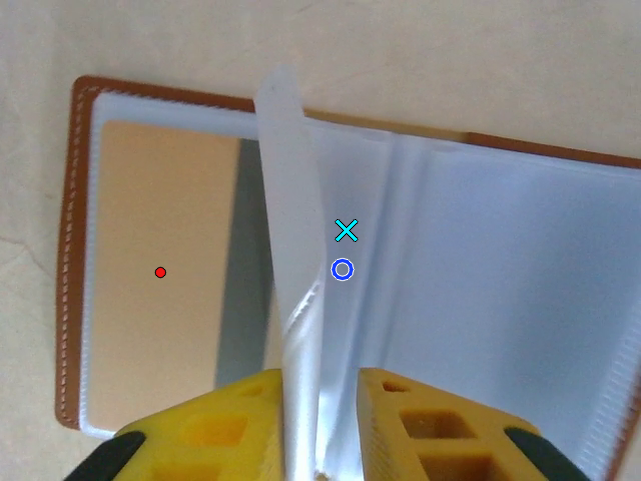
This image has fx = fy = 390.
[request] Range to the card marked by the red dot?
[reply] From the look of it, the card marked by the red dot is 11.3 cm from the camera.
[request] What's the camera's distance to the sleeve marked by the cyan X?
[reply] The photo places the sleeve marked by the cyan X at a depth of 9.7 cm.
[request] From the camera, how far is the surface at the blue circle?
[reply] Relative to the camera, the surface at the blue circle sits at a depth of 9.9 cm.
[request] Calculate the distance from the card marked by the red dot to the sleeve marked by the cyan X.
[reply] The actual distance between the card marked by the red dot and the sleeve marked by the cyan X is close to 5.5 cm.
